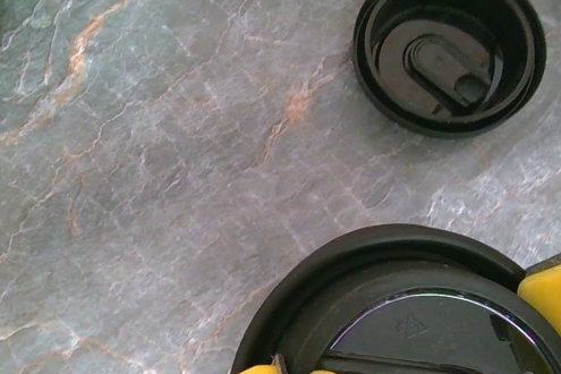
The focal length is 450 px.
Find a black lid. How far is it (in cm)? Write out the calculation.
Position in the image: (450, 51)
Opposite edges: (354, 48), (545, 48)
Size in pixels = 545 - 354 = 191 px
Real size ≈ 8.3 cm
Distance from the camera = focal length * real size / size in pixels = 450 * 8.3 / 191 = 19.6 cm
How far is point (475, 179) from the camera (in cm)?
20.7
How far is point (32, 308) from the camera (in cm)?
19.6
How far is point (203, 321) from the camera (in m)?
0.198
